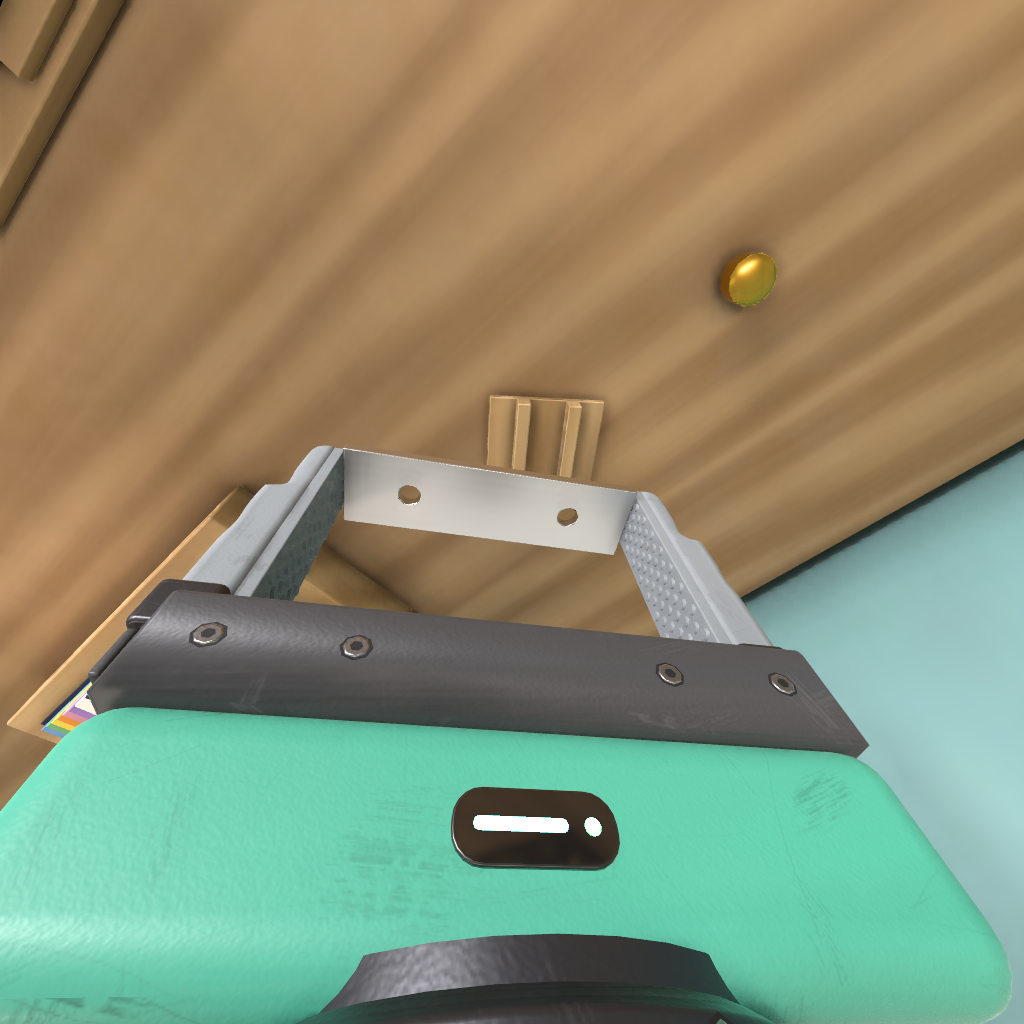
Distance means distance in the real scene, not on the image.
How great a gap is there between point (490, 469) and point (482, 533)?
0.026 meters

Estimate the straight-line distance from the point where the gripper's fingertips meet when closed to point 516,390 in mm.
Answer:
129

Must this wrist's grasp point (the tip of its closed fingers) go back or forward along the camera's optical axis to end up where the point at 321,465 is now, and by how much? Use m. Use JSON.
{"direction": "back", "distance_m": 0.026}

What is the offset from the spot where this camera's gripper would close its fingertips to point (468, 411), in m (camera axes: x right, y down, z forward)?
(-0.019, -0.055, 0.115)

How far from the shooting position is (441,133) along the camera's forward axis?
20.9cm

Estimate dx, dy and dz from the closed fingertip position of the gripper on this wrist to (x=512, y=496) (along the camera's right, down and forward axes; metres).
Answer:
(0.008, 0.001, -0.006)

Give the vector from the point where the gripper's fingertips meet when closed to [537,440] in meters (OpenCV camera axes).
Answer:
(0.024, -0.039, 0.123)

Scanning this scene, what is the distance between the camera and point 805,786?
0.062m

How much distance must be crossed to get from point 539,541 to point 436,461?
0.158 ft

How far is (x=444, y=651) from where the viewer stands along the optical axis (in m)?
0.071

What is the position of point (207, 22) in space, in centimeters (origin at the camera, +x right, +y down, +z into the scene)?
(-12.4, -19.9, 18.6)

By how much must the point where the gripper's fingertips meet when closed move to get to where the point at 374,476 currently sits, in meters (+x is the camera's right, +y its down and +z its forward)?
(-0.038, -0.005, -0.012)

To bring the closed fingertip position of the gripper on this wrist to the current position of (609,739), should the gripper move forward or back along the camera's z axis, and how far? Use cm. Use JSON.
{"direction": "back", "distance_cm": 10.0}

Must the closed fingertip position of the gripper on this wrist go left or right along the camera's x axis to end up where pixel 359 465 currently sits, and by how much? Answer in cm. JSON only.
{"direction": "left", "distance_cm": 4.2}

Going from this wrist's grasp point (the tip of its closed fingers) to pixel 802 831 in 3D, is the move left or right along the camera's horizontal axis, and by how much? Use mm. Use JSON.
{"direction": "right", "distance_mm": 44}

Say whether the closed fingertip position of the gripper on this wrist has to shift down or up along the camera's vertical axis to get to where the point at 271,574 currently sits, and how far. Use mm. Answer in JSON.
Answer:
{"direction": "down", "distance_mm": 20}

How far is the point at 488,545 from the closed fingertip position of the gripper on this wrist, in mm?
173

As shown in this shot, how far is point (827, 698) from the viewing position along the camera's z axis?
0.255ft

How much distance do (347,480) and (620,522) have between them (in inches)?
3.79

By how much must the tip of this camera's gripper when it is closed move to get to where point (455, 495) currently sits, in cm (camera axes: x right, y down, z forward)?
(-1.2, 0.1, -0.7)
